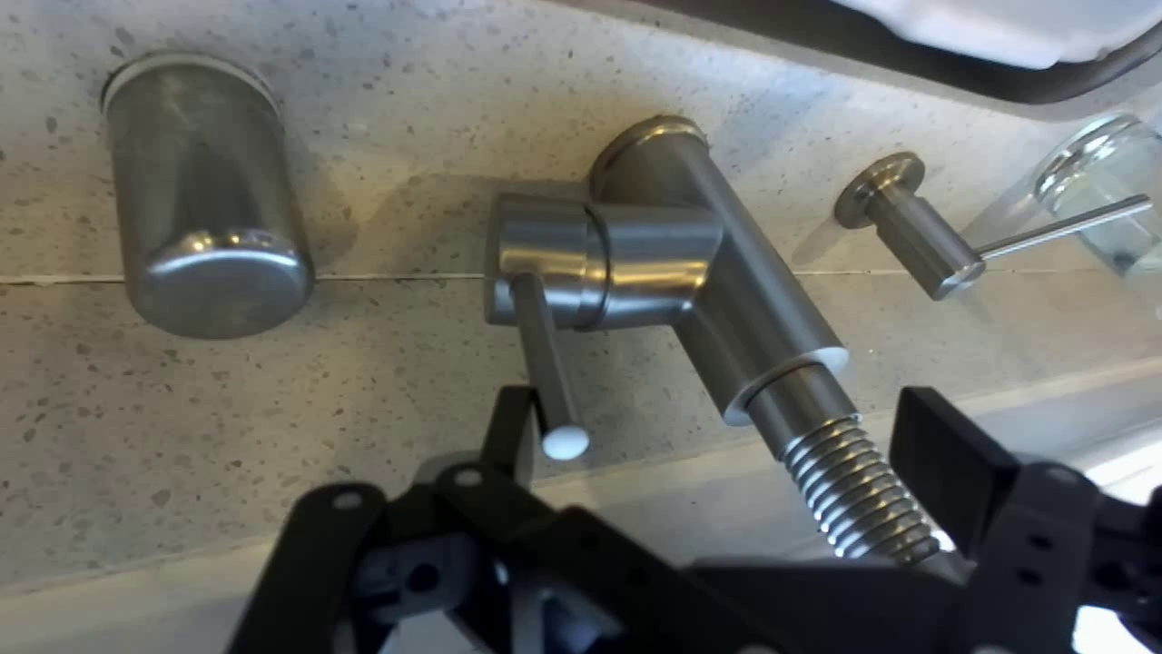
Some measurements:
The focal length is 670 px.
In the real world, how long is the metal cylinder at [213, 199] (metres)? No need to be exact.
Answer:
Approximately 0.08 m
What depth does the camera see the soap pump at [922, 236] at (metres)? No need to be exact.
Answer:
Approximately 0.34 m
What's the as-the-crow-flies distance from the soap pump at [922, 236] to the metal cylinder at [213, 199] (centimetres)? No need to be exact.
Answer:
Approximately 32 cm
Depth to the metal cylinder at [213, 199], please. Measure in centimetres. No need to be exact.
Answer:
Approximately 16 cm
